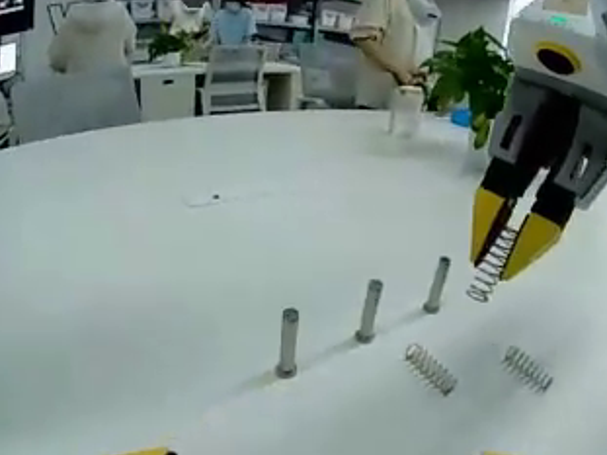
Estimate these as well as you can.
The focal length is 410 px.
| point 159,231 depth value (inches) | 19.7 |
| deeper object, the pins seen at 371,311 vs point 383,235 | point 383,235 |
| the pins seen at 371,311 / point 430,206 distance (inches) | 14.6 |
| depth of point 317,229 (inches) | 21.2 |
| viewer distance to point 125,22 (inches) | 83.3 |
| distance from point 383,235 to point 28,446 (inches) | 18.4 |
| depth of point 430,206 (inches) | 25.8 |
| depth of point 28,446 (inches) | 8.2 |
